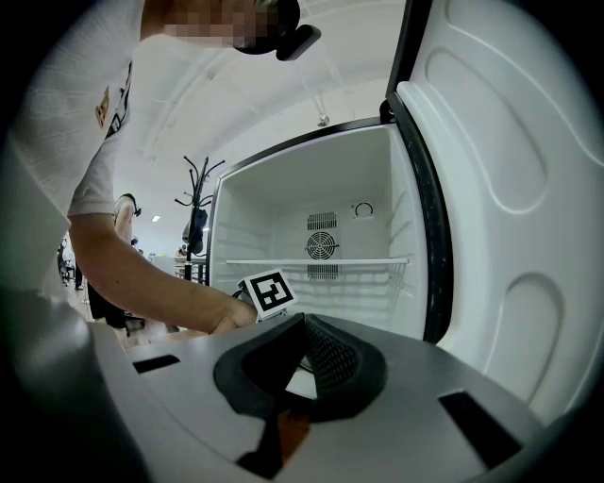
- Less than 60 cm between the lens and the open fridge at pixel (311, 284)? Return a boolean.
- True
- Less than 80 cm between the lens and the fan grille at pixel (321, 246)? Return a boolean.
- True
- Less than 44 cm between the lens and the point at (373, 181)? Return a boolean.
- True
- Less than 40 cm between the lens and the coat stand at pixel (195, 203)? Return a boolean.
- False
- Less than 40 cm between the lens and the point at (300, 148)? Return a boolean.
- True
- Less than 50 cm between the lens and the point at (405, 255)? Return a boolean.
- True
